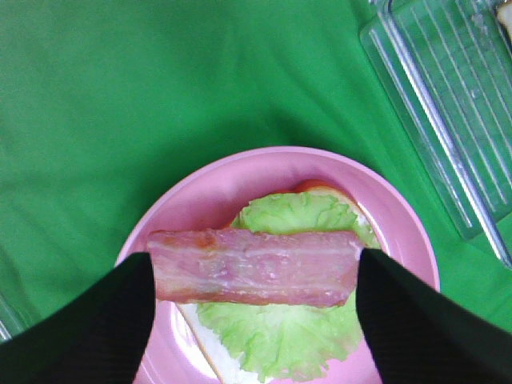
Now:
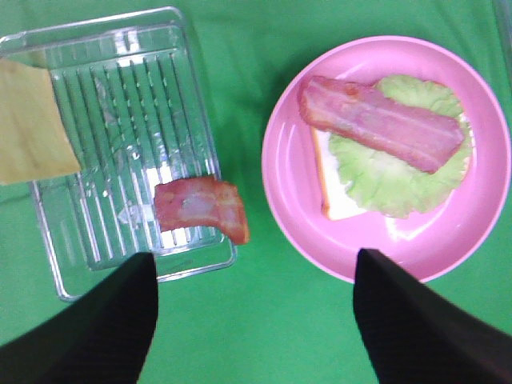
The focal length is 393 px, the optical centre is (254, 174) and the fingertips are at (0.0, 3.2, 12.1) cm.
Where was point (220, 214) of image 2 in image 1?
out of view
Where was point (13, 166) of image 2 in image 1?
out of view
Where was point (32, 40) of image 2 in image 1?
out of view
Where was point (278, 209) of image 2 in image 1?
out of view
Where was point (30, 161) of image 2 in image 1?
out of view
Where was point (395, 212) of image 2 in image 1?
[311, 370]
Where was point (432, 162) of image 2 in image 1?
[338, 293]
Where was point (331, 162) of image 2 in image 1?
[210, 336]
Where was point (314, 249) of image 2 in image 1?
out of view
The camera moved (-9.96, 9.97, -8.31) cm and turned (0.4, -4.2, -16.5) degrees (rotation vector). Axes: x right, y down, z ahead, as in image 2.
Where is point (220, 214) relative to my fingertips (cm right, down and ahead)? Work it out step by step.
Same point in image 1: out of view, so can't triangulate
Estimated depth ≈ 29.5 cm
Right of the camera = (x - centre x) · depth / focal length = (220 - 254) · 29.5 / 393 = -2.6 cm
Down from the camera = (y - centre y) · depth / focal length = (214 - 174) · 29.5 / 393 = 3.0 cm
From the fingertips = (right, down, depth) - fingertips = (-2.6, 3.0, 29.5) - (0.0, 3.2, 12.1) = (-2.6, -0.2, 17.4) cm
Between the fingers? no
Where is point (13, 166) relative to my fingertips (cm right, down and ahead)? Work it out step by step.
Same point in image 1: out of view, so can't triangulate
Estimated depth ≈ 26.4 cm
Right of the camera ≈ -16.0 cm
Down from the camera ≈ -0.6 cm
From the fingertips = (right, down, depth) - fingertips = (-16.0, -0.6, 26.4) - (0.0, 3.2, 12.1) = (-16.0, -3.8, 14.3) cm
Between the fingers? no
